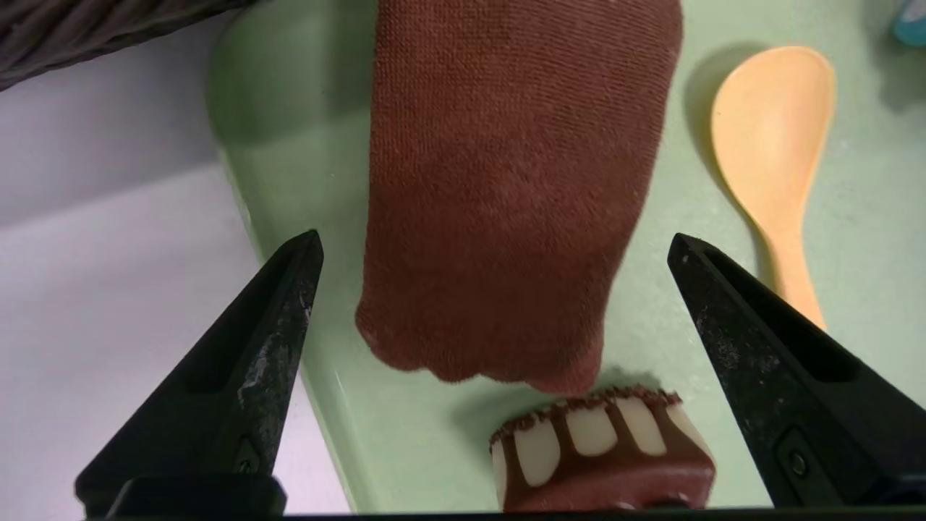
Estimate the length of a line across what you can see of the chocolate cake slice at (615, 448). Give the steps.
Actual size ≈ 7.7 cm
Opposite edges: (490, 451), (706, 446)
Size in pixels = √((706 − 490)² + (451 − 446)²) = 216 px
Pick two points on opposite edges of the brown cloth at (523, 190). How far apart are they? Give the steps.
Actual size ≈ 7.8 cm
Opposite edges: (370, 179), (644, 199)
Size in pixels = √((644 − 370)² + (199 − 179)²) = 275 px
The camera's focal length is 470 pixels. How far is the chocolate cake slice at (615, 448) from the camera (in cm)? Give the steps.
Depth = focal length × actual size ÷ size in pixels = 470 × 7.7 ÷ 216 = 16.8 cm
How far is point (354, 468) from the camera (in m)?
0.20
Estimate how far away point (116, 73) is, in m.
0.17
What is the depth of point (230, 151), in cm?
17.5
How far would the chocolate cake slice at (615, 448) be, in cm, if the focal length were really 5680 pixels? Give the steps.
Depth = focal length × actual size ÷ size in pixels = 5680 × 7.7 ÷ 216 = 202.5 cm
